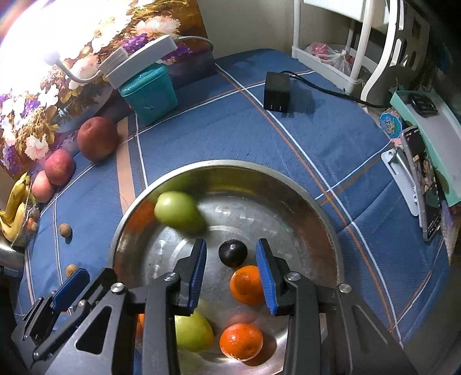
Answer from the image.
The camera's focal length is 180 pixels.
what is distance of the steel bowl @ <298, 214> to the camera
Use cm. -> 16.6 cm
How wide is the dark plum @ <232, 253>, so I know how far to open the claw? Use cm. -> 2.7 cm
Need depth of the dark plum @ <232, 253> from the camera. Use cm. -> 15.3 cm
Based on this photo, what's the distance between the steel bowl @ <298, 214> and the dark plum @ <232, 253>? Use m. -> 0.074 m
